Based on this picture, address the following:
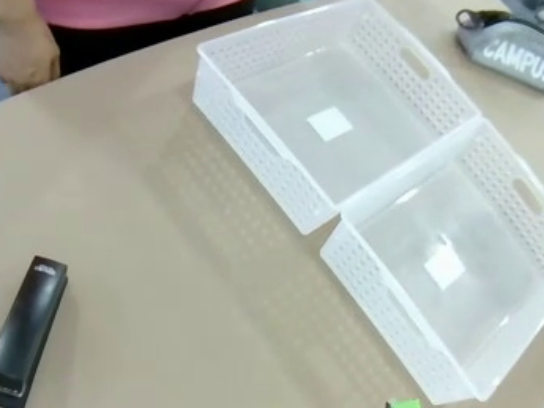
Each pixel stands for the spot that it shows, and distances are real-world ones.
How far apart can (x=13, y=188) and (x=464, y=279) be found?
48.7 centimetres

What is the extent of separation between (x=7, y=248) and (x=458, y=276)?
0.472 meters

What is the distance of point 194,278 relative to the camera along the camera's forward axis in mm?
504

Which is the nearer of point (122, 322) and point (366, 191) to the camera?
point (122, 322)

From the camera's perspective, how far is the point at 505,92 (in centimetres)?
86.8

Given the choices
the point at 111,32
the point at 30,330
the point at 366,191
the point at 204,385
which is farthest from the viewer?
the point at 111,32

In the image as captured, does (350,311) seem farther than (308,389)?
Yes

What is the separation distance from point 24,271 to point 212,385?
186 mm

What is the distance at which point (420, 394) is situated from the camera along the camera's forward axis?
53.2cm

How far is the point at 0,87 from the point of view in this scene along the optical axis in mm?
1596

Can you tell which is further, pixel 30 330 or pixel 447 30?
pixel 447 30

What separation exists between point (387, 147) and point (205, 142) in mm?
229

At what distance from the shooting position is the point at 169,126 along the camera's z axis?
0.580 meters

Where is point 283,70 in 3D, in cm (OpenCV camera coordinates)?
(1.6, -16.2, 68.3)

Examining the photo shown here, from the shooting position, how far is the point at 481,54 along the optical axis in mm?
863

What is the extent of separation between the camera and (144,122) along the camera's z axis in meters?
0.572

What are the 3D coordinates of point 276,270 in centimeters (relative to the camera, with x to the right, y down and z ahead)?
(0.5, 6.2, 54.1)

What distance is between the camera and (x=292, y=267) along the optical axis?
548mm

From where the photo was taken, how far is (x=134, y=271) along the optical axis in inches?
19.10

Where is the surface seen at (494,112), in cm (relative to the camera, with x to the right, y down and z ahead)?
(33.9, -14.3, 82.3)

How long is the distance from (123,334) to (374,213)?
0.300 meters

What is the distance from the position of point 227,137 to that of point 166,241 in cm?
14.1

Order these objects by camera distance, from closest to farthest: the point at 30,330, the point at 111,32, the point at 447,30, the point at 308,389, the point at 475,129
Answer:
the point at 30,330 → the point at 308,389 → the point at 475,129 → the point at 111,32 → the point at 447,30
